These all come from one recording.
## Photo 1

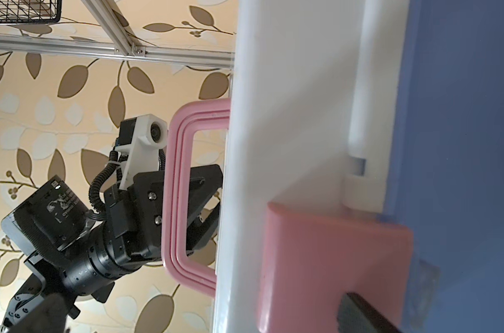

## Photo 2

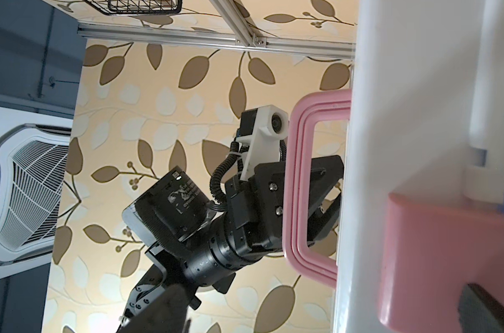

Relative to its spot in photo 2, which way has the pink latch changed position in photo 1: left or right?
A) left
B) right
A
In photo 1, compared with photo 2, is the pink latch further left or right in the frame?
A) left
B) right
A
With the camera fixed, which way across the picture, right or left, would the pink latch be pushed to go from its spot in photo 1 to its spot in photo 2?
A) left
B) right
B
